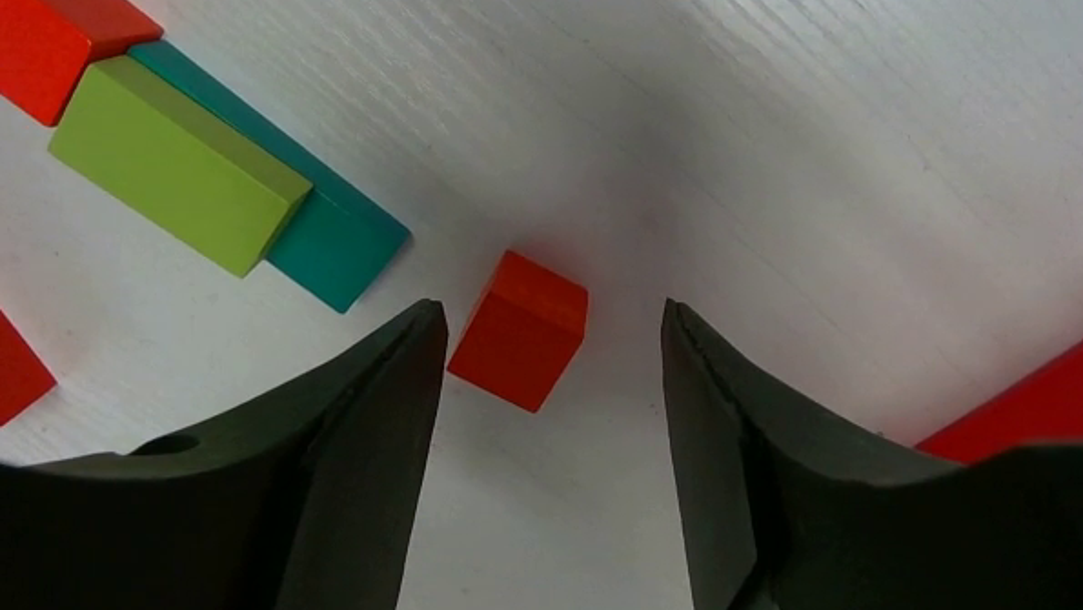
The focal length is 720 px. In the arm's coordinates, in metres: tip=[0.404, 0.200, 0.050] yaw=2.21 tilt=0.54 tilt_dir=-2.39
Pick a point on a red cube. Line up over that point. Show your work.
Red cube: pixel (523, 335)
Where the gripper would land: (568, 250)
Gap right in the picture ~ -0.009 m
Gap up in the picture ~ -0.012 m
Picture right, in the arm's axes = (cos(yaw), sin(yaw)) = (cos(2.21), sin(2.21)) = (-0.597, 0.803)
Picture up, in the arm's axes = (-sin(yaw), cos(yaw)) = (-0.803, -0.597)
Move = gap right * picture right + gap up * picture up = -0.009 * (-0.597, 0.803) + (-0.012) * (-0.803, -0.597) = (0.015, 0.000) m
Goal = tip + move = (0.404, 0.200) + (0.015, 0.000) = (0.419, 0.200) m
Distance to move = sqrt(0.015**2 + 0.000**2) = 0.015 m
Lined up before moving (within 0.02 m)? 0.015 < 0.02, so yes
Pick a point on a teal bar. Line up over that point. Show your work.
Teal bar: pixel (337, 244)
Where the gripper would land: (568, 250)
Gap right in the picture ~ -0.056 m
Gap up in the picture ~ 0.005 m
Picture right, in the arm's axes = (cos(yaw), sin(yaw)) = (cos(2.21), sin(2.21)) = (-0.597, 0.803)
Picture up, in the arm's axes = (-sin(yaw), cos(yaw)) = (-0.803, -0.597)
Move = gap right * picture right + gap up * picture up = -0.056 * (-0.597, 0.803) + 0.005 * (-0.803, -0.597) = (0.029, -0.048) m
Goal = tip + move = (0.404, 0.200) + (0.029, -0.048) = (0.433, 0.152) m
Distance to move = sqrt(0.029**2 + (-0.048)**2) = 0.056 m
Lined up before moving (within 0.02 m)? 0.056 >= 0.02, so no
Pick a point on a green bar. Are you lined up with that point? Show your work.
Green bar: pixel (131, 132)
Where the gripper would land: (568, 250)
Gap right in the picture ~ -0.093 m
Gap up in the picture ~ 0.034 m
Picture right, in the arm's axes = (cos(yaw), sin(yaw)) = (cos(2.21), sin(2.21)) = (-0.597, 0.803)
Picture up, in the arm's axes = (-sin(yaw), cos(yaw)) = (-0.803, -0.597)
Move = gap right * picture right + gap up * picture up = -0.093 * (-0.597, 0.803) + 0.034 * (-0.803, -0.597) = (0.028, -0.095) m
Goal = tip + move = (0.404, 0.200) + (0.028, -0.095) = (0.432, 0.105) m
Distance to move = sqrt(0.028**2 + (-0.095)**2) = 0.099 m
Lined up (within 0.02 m)? 0.099 >= 0.02, so no
